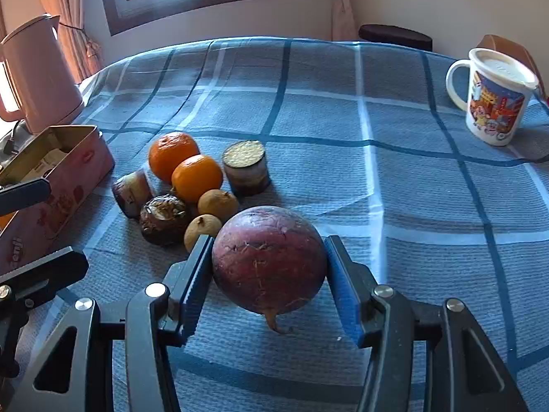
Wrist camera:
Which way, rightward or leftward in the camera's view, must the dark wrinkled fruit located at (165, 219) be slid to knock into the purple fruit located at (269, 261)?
rightward
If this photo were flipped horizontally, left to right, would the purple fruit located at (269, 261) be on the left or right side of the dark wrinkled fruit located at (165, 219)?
left
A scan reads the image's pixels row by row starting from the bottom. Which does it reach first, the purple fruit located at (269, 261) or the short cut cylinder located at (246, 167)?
the purple fruit
